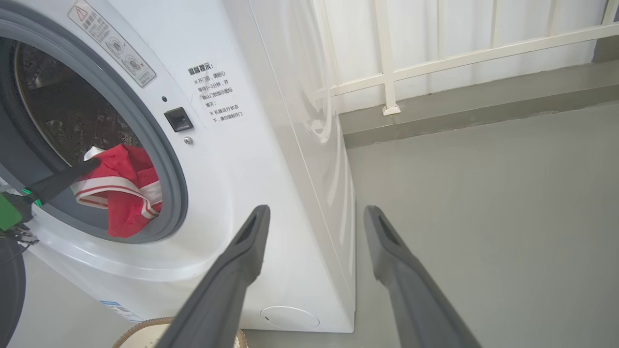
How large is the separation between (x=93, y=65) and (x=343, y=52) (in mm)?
830

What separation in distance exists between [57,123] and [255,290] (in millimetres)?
473

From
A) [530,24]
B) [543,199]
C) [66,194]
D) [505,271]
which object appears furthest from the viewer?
[530,24]

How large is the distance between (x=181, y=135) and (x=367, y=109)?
94.1 cm

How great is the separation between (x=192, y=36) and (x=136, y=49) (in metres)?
0.072

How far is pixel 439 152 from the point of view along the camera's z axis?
82.0cm

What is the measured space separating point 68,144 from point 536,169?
1.100 metres

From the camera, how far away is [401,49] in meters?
0.864

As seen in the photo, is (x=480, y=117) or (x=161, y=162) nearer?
(x=161, y=162)

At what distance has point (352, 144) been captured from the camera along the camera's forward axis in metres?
1.000

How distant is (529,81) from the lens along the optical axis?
0.882 meters

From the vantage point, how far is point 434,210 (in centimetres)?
62.6

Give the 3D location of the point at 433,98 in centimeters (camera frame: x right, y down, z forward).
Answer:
(53.4, -32.2, 100.3)

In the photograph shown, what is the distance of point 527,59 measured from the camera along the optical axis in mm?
871

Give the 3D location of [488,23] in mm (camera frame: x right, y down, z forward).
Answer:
(615, -514, 778)

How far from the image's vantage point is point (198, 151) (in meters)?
0.253

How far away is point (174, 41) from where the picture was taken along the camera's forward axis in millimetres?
173

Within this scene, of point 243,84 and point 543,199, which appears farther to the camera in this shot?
point 543,199

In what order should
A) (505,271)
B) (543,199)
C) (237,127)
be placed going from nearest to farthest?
(237,127) < (505,271) < (543,199)

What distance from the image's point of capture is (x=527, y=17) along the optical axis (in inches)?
29.51

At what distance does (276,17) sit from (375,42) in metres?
0.741

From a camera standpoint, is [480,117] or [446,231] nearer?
[446,231]

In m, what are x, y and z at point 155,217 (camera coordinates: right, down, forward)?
(-0.223, 0.064, 0.341)
